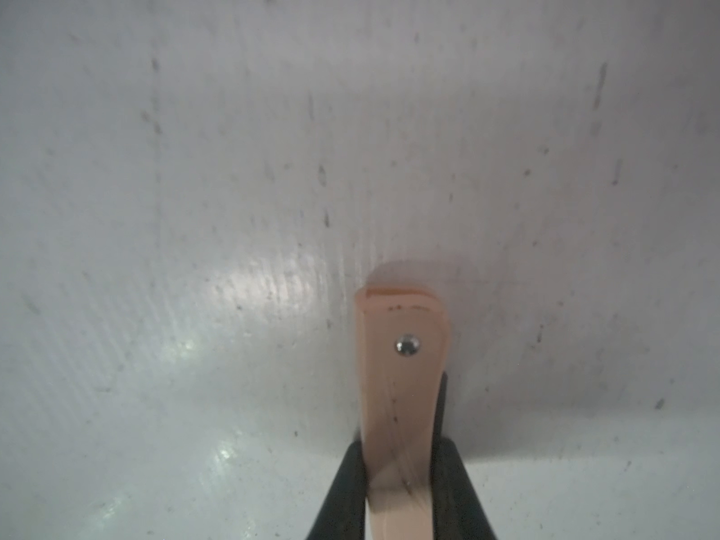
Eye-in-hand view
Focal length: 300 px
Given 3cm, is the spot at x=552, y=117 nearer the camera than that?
no
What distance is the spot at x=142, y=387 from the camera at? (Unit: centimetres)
As far as I can tell, the spot at x=142, y=387 is 8.9cm from the camera.
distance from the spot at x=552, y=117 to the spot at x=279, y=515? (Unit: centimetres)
The distance from the spot at x=552, y=117 to the spot at x=279, y=515 is 14.1cm.
